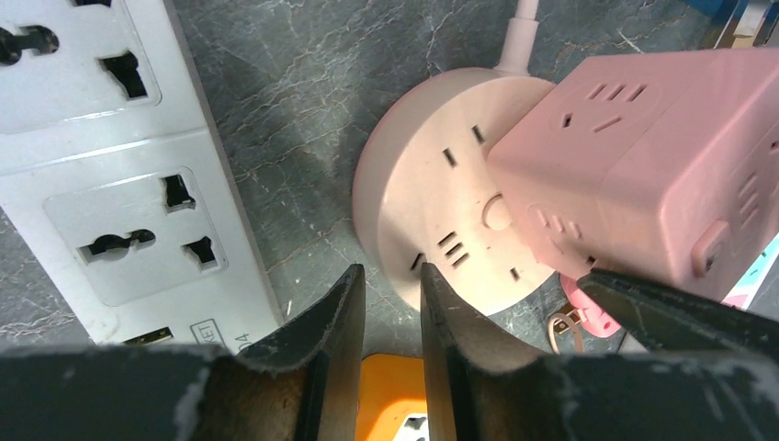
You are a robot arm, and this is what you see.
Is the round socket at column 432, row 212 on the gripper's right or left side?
Right for the round socket at column 432, row 212.
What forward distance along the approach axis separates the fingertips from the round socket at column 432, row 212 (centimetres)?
Roughly 1.1 centimetres.
